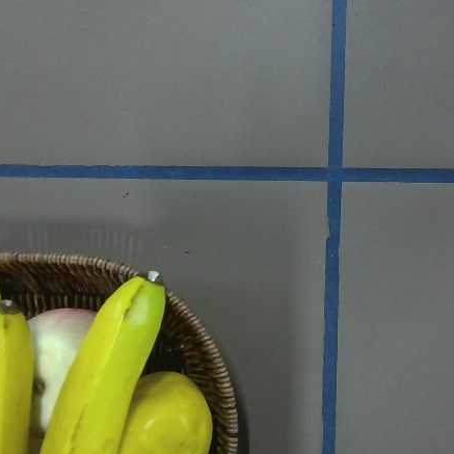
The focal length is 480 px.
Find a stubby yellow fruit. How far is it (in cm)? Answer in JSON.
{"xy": [167, 417], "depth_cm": 28.8}
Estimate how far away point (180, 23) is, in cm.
36.1
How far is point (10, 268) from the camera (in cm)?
33.7
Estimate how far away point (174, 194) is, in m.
0.363
